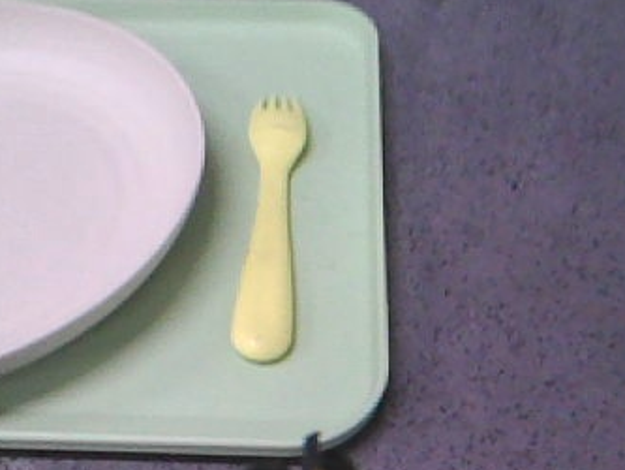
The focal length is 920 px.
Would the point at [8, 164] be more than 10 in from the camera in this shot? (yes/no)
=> Yes.
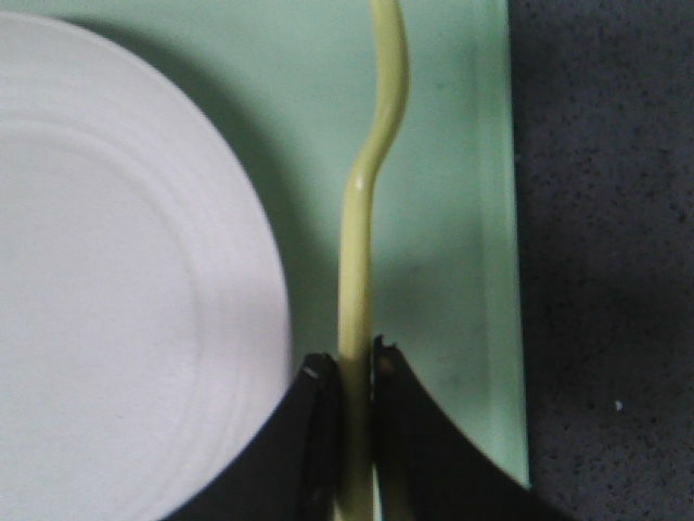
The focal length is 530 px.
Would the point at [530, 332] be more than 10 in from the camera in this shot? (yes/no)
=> No.
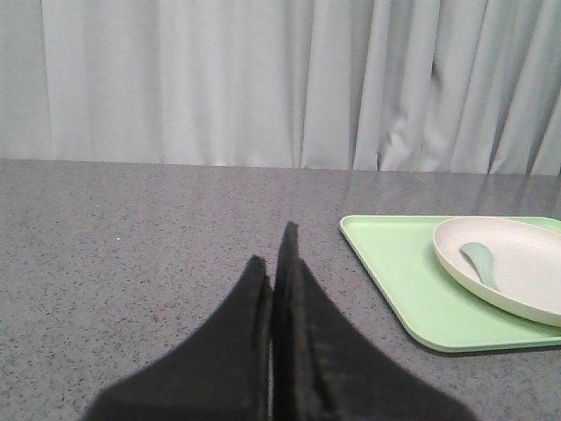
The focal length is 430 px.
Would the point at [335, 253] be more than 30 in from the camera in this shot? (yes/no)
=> No.
